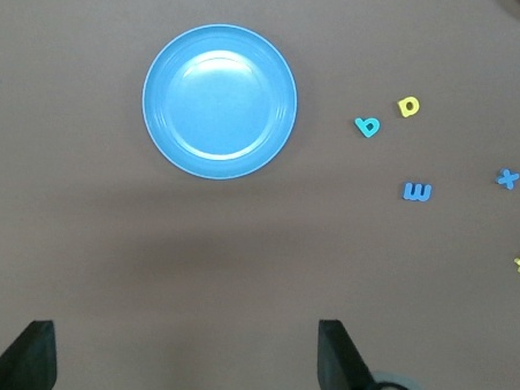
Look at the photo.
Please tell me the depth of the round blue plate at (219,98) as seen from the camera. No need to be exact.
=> approx. 59 cm
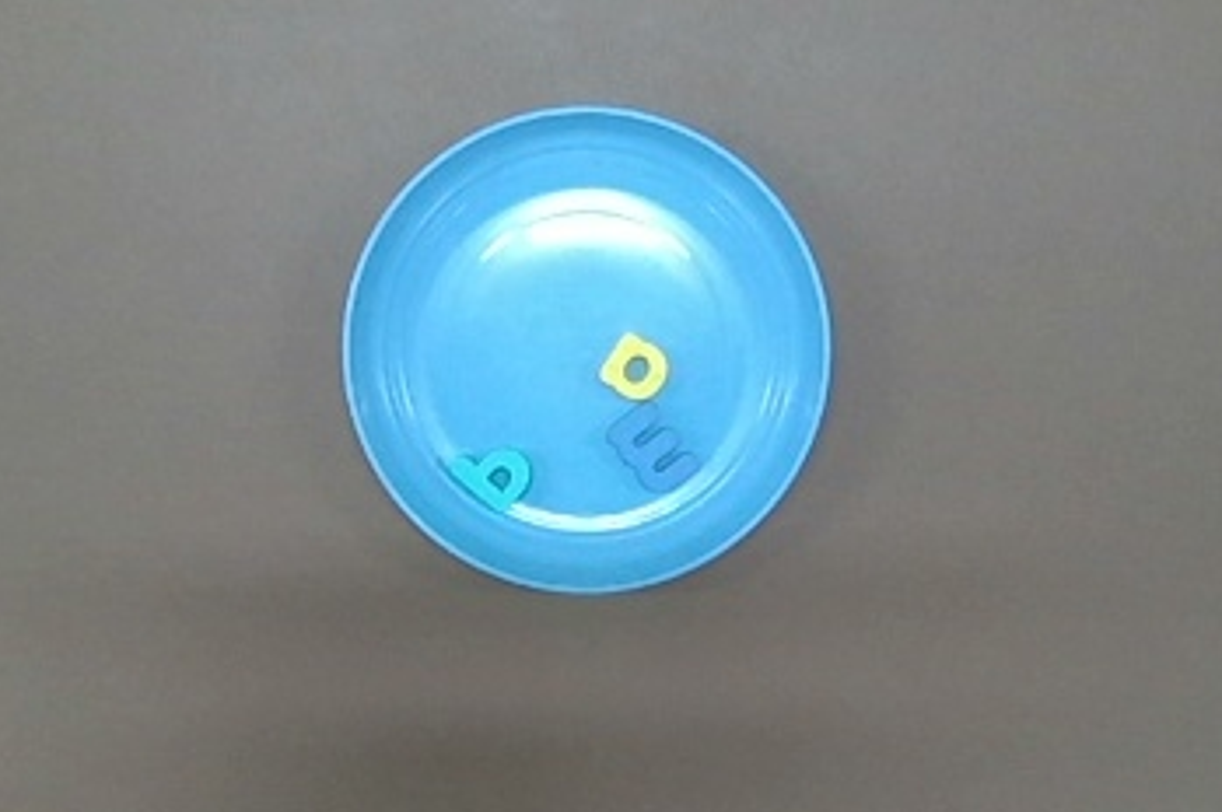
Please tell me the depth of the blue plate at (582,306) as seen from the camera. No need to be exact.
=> approx. 57 cm
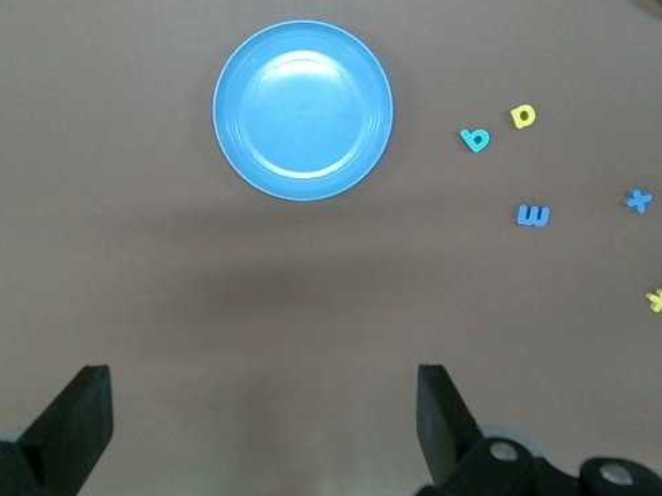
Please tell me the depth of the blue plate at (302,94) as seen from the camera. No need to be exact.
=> approx. 59 cm
